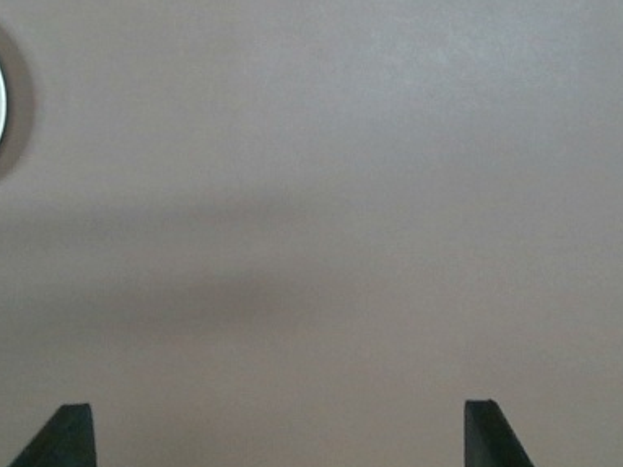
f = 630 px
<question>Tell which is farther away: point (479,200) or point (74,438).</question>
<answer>point (479,200)</answer>
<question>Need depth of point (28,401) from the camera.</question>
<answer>roughly 66.9 centimeters</answer>
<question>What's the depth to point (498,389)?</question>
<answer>roughly 64.7 centimeters</answer>
